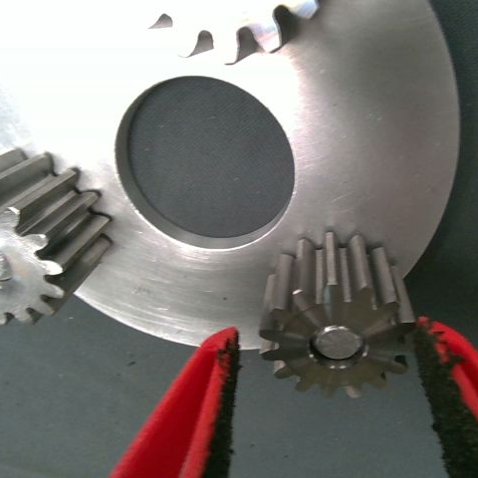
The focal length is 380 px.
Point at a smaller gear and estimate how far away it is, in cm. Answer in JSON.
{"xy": [337, 323], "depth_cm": 9.5}
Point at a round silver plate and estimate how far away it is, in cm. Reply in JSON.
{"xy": [359, 90], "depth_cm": 9.0}
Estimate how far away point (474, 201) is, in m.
0.108
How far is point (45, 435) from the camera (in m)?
0.174
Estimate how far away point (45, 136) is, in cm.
9.8
